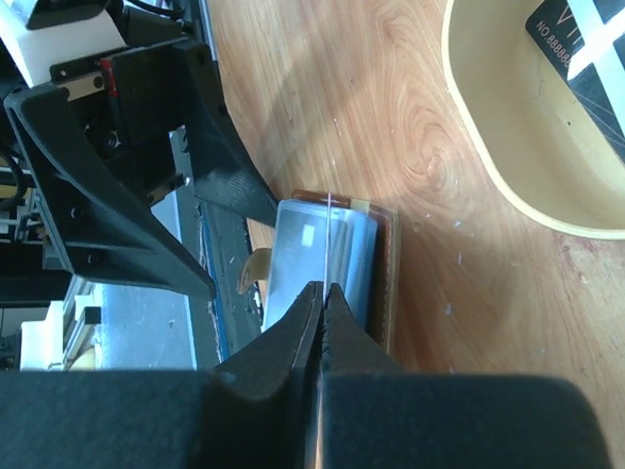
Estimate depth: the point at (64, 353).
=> Somewhere near 90.9 cm.
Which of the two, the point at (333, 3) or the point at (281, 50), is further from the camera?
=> The point at (281, 50) lies farther out.
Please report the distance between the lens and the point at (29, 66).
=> Estimated at 21.8 cm.
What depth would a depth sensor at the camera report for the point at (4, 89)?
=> 27.9 cm.
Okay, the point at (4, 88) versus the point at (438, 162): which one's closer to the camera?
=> The closer one is the point at (438, 162).
